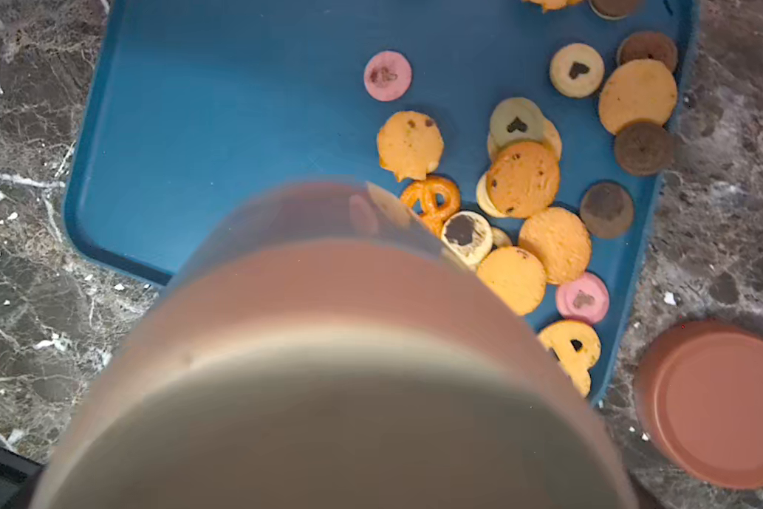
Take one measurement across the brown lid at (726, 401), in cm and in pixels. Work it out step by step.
True size ≈ 8.1 cm
Edge pixels: (690, 475), (759, 337)
Size in the image = √((759 - 690)² + (475 - 337)²) = 154 px
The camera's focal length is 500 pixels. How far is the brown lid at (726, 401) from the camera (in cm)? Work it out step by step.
Distance = focal length × true size / size in the image = 500 × 8.1 / 154 = 26.3 cm
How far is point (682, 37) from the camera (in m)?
0.301
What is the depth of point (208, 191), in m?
0.352
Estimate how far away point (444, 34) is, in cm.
33.0
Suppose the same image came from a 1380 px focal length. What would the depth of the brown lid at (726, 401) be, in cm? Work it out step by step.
Distance = focal length × true size / size in the image = 1380 × 8.1 / 154 = 72.6 cm
